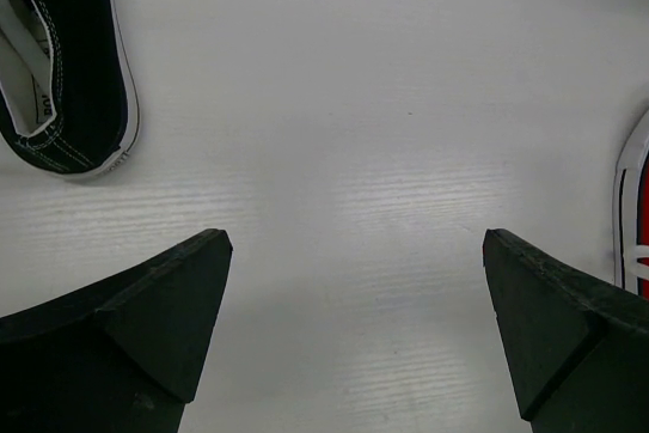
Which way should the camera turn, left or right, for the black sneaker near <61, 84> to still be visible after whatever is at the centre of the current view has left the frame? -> left
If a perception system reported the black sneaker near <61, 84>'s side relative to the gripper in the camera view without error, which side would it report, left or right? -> left
